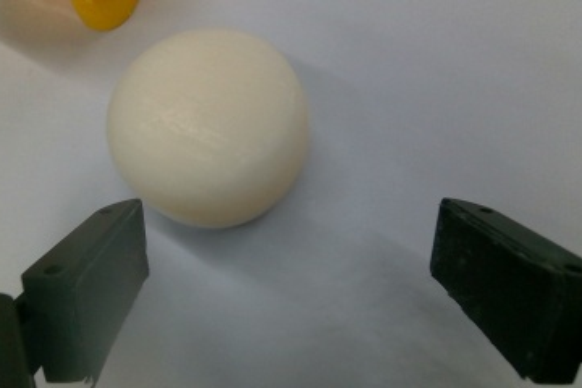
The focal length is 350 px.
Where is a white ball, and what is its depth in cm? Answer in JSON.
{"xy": [207, 133], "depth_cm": 10.6}
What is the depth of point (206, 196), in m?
0.103
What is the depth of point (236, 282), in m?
0.129
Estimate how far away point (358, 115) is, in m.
0.142
